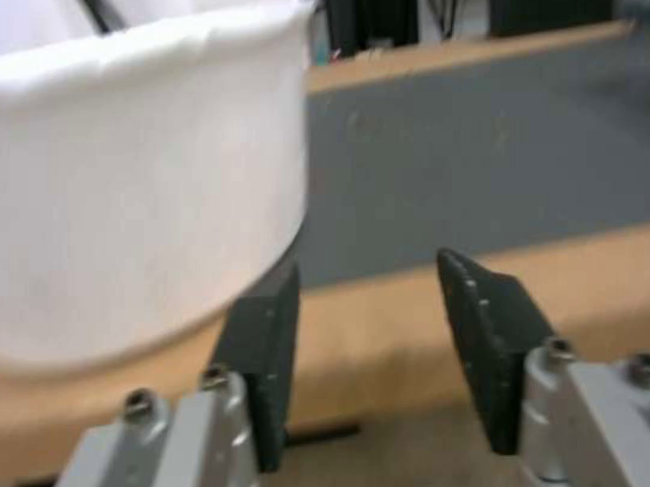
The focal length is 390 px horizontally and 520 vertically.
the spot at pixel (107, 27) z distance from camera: 58 cm
